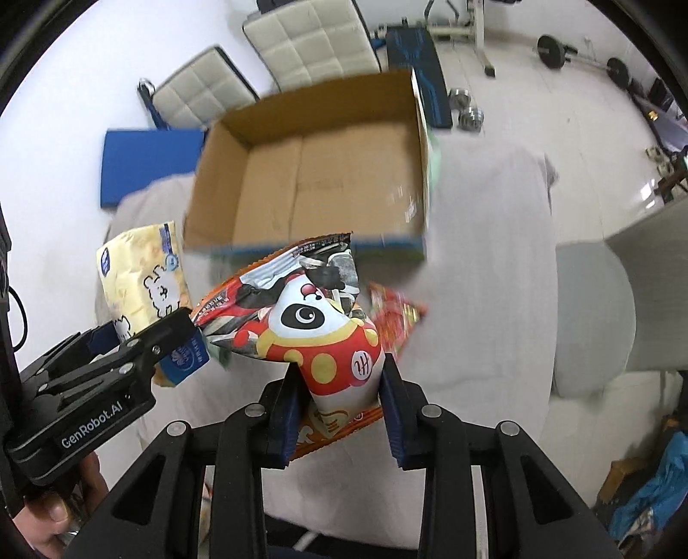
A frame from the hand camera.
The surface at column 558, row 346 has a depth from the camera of 42.1 centimetres.
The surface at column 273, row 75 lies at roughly 67.9 centimetres from the camera.
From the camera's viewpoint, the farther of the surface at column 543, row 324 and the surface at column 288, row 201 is the surface at column 288, row 201.
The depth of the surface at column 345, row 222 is 31.5 centimetres.
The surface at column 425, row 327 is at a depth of 27.1 centimetres.
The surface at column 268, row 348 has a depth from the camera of 8.7 centimetres.
